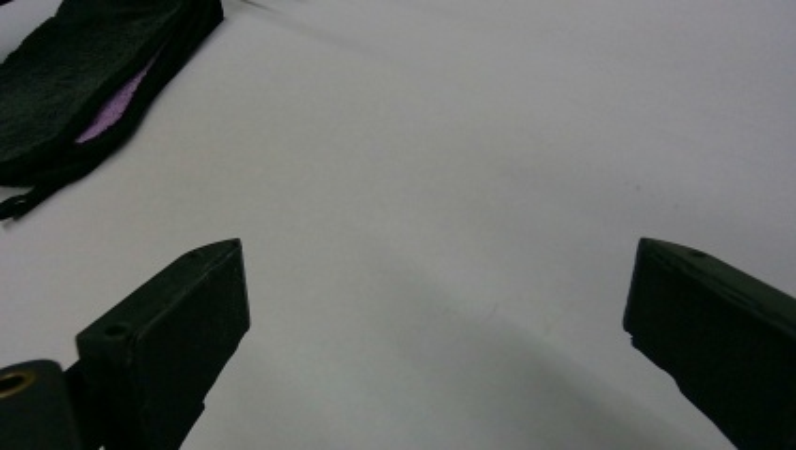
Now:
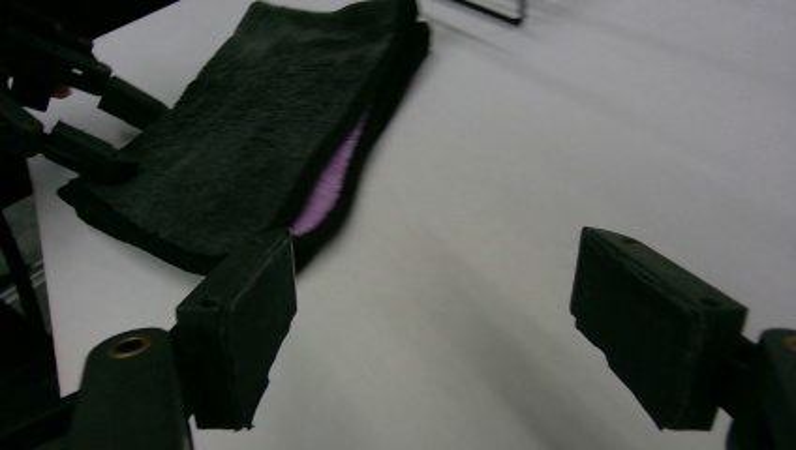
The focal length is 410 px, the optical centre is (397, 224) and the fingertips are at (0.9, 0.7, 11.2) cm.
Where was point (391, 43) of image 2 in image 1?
[179, 9]
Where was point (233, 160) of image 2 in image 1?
[36, 100]
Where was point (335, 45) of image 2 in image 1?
[136, 14]
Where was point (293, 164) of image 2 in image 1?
[83, 95]
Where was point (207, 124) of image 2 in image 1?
[19, 81]
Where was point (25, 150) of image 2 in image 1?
out of view
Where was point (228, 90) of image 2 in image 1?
[41, 56]
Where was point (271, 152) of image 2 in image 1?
[67, 91]
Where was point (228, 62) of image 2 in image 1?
[43, 34]
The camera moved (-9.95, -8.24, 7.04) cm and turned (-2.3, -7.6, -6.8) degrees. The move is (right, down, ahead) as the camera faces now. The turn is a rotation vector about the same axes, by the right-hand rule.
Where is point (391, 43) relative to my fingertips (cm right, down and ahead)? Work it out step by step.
Match in image 1: (179, 9)
Lens distortion: small
Corrected for the turn = (179, 9) rotated by (2.3, 7.6, 6.8) degrees = (267, -20)
Shift in x = 267 − 391 = -124 px
Pixels from centre = 267 − 397 = -130 px
Depth = (focal length × move right − pixels from centre × move ahead) / shift = (410 × (-9.95) − (-130) × 7.04) / (-124) = (-4079.5 − (-915.2)) / (-124) = -3164.3 / (-124) = 25.5 cm
Right of the camera = (x − centre x) × depth / focal length = (391 − 397) × 25.5 / 410 = -0.4 cm
Down from the camera = (y − centre y) × depth / focal length = (43 − 224) × 25.5 / 410 = -11.3 cm
From the fingertips = (right, down, depth) − fingertips = (-0.4, -11.3, 25.5) − (0.9, 0.7, 11.2) = (-1.3, -12.0, 14.3) cm
Is that point where the fingertips would close? no
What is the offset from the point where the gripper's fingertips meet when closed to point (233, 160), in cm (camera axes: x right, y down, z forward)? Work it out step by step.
Match in image 1: (36, 100)
Lens distortion: small
Corrected for the turn = (36, 100) rotated by (2.3, 7.6, 6.8) degrees = (135, 59)
Shift in y = 59 − 160 = -101 px
Pixels from centre = 59 − 224 = -165 px
Depth = (focal length × move down − pixels from centre × move ahead) / shift = (410 × (-8.24) − (-165) × 7.04) / (-101) = (-3378.4 − (-1161.6)) / (-101) = -2216.8 / (-101) = 21.9 cm
Right of the camera = (x − centre x) × depth / focal length = (233 − 397) × 21.9 / 410 = -8.8 cm
Down from the camera = (y − centre y) × depth / focal length = (160 − 224) × 21.9 / 410 = -3.4 cm
From the fingertips = (right, down, depth) − fingertips = (-8.8, -3.4, 21.9) − (0.9, 0.7, 11.2) = (-9.7, -4.1, 10.7) cm
Is that point where the fingertips would close? no
